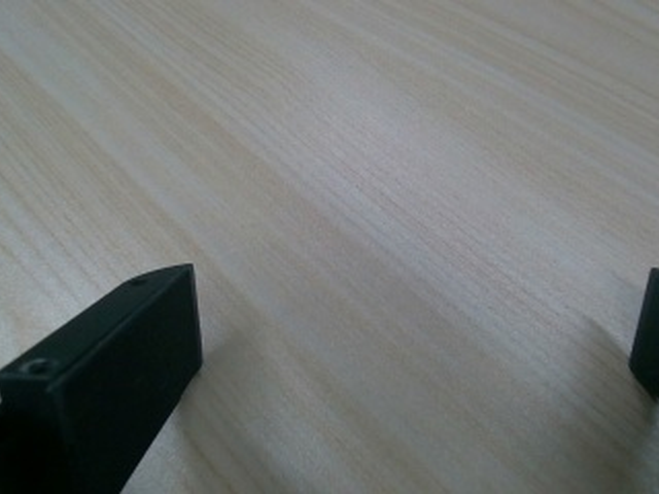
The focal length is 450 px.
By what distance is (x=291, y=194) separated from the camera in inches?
4.52

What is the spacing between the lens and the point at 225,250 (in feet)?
0.36

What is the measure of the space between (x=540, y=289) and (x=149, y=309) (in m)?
0.08

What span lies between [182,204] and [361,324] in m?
0.06

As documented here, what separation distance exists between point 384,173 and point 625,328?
67 millimetres

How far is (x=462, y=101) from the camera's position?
12.5 centimetres

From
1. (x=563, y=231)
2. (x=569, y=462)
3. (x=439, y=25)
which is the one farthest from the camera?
(x=439, y=25)

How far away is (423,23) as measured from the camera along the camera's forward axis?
0.467 ft

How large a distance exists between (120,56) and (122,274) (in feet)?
0.25

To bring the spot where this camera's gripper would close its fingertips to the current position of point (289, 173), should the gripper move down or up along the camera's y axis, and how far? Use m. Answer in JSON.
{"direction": "up", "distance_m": 0.026}

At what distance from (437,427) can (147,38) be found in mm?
142

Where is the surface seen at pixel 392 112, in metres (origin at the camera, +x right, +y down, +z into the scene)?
(0.018, -0.038, 0.126)

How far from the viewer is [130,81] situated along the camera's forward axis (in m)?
0.14

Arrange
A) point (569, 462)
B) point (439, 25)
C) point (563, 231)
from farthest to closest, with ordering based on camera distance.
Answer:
1. point (439, 25)
2. point (563, 231)
3. point (569, 462)

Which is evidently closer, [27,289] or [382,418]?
[382,418]

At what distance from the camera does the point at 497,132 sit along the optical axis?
0.392 feet

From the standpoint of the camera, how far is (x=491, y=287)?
0.325 ft

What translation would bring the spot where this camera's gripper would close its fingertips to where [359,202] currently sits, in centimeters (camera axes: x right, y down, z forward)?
(-1.2, -1.8, 0.1)

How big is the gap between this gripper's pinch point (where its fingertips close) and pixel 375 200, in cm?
2.0

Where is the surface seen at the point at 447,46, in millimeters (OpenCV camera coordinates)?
(37, -63, 137)

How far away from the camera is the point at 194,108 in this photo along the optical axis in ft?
0.43

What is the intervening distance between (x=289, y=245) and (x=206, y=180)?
30 millimetres

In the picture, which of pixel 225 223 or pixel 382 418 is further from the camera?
pixel 225 223

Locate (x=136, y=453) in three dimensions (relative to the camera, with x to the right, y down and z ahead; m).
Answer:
(-0.028, 0.030, 0.067)

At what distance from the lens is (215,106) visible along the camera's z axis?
0.431 feet

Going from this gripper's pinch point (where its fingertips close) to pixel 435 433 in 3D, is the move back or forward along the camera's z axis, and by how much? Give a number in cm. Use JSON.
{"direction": "back", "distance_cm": 2.5}

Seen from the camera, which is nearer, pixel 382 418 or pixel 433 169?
pixel 382 418
